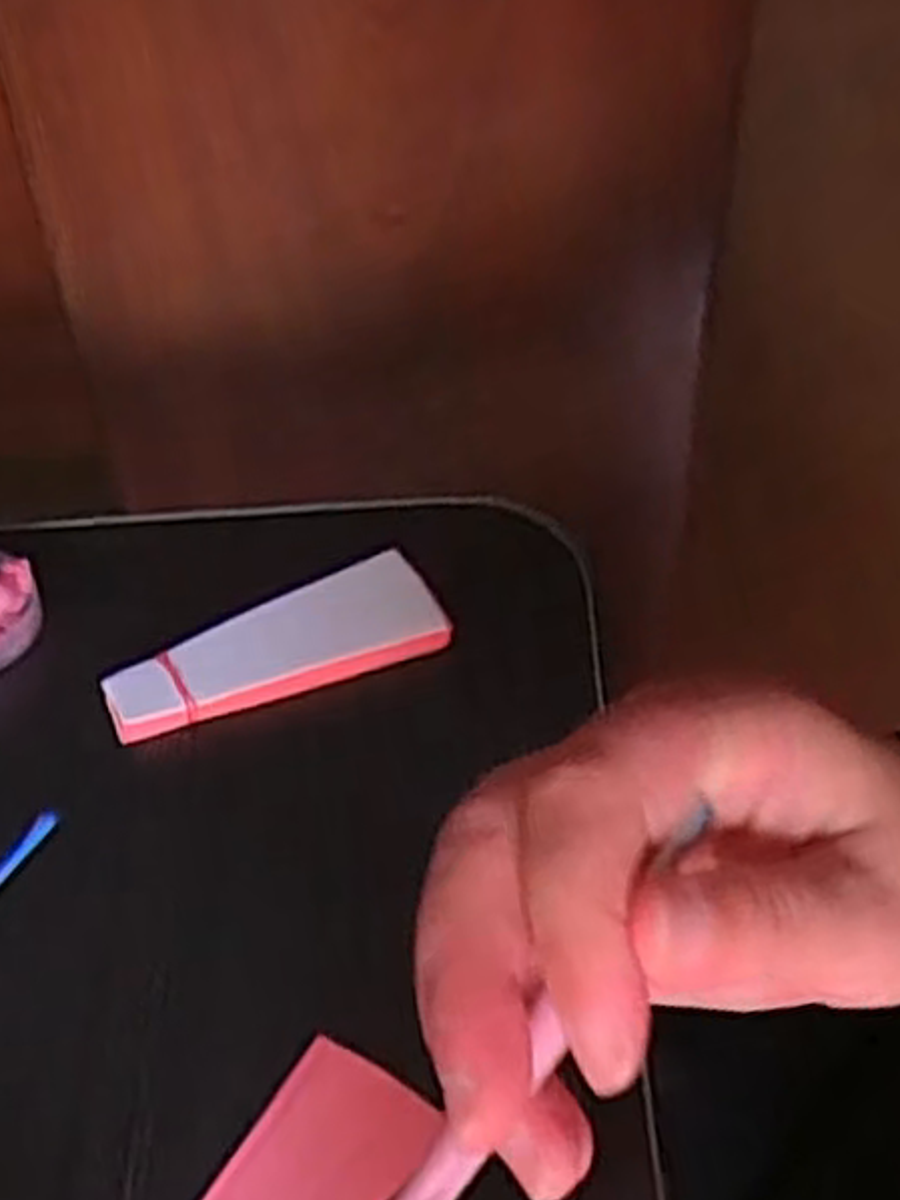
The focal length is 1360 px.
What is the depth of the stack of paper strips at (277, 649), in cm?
43.8
